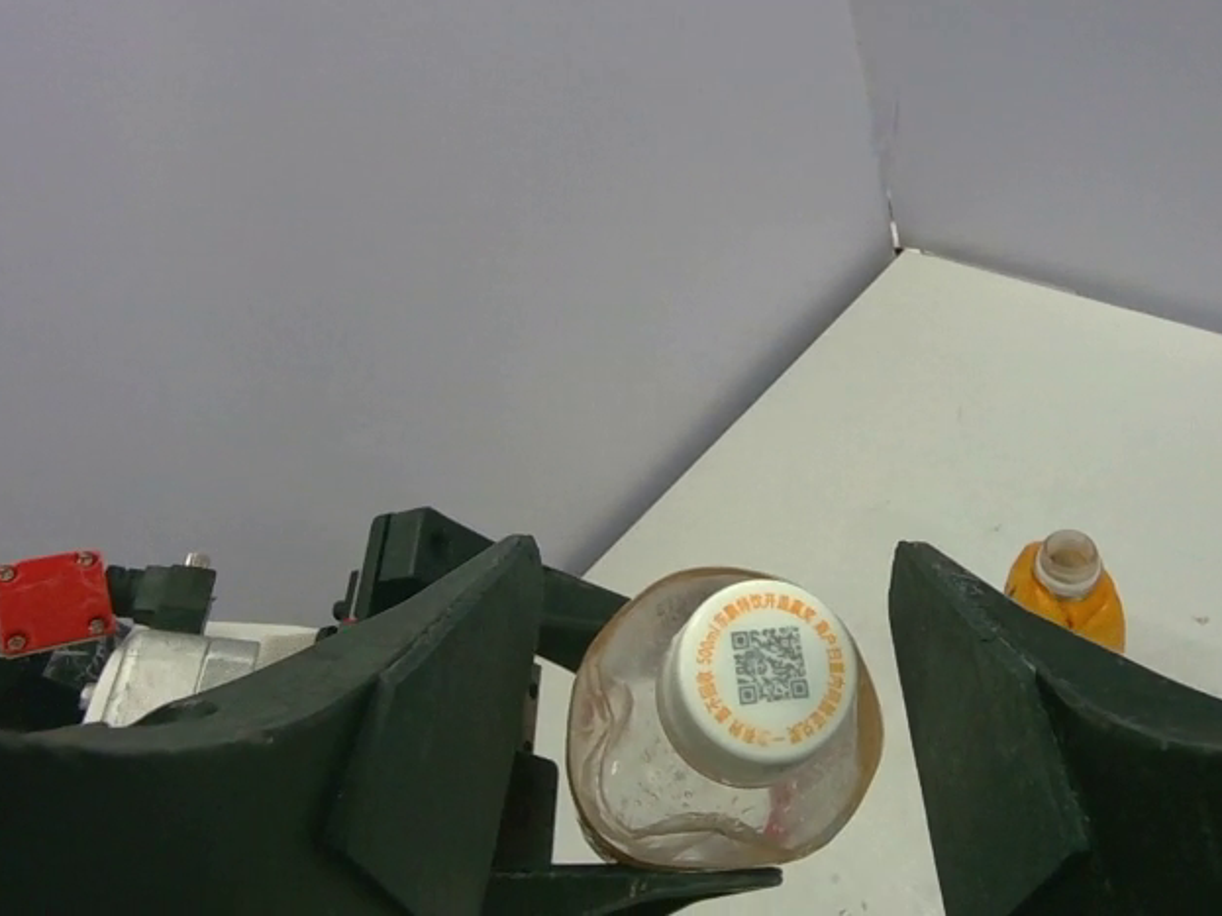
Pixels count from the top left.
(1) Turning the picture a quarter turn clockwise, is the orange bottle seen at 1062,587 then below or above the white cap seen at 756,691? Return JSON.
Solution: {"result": "below"}
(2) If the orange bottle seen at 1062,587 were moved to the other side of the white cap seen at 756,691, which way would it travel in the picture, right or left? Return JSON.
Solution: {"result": "left"}
